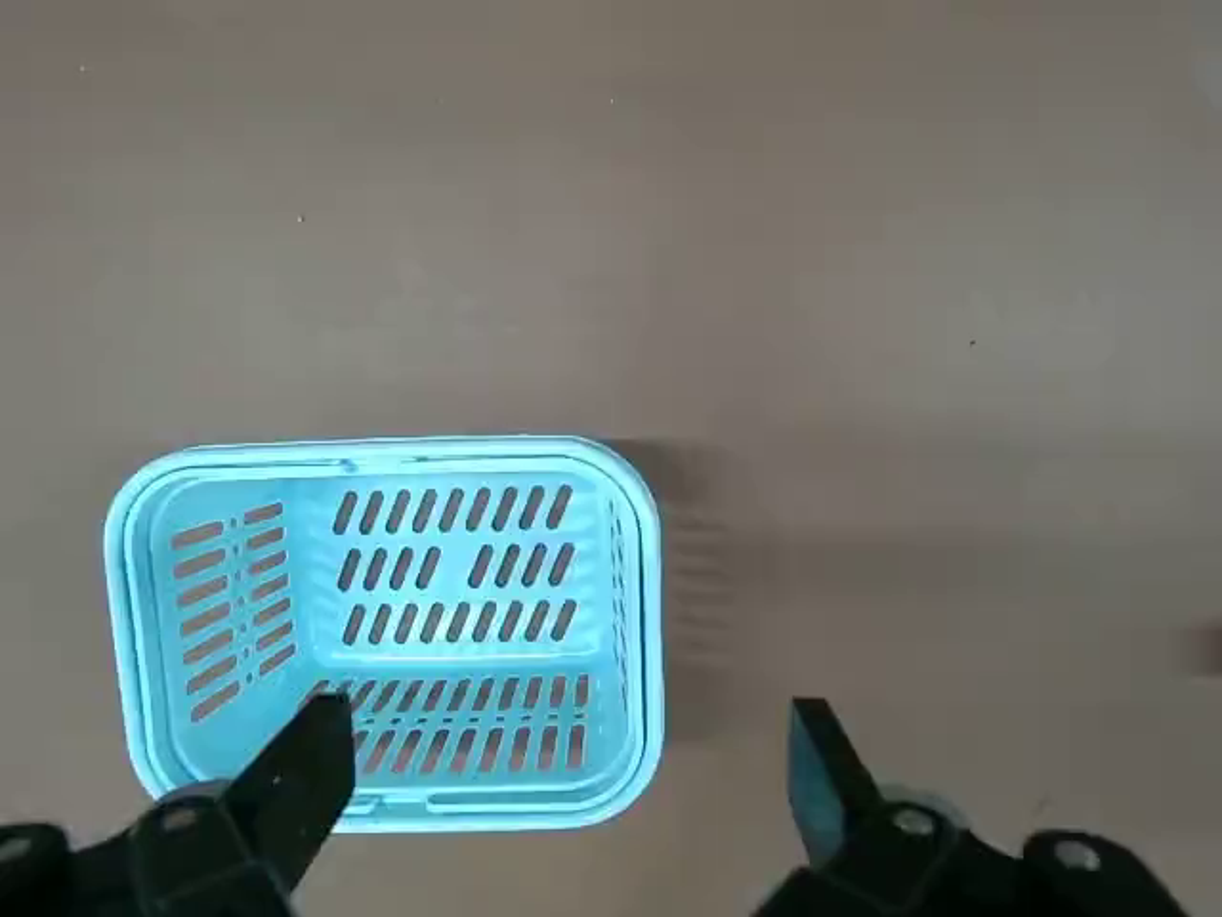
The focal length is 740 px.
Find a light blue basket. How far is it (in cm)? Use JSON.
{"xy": [464, 583], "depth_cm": 61.0}
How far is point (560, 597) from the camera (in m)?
0.61
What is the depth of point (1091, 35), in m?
0.55
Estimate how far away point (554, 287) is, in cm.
58.0
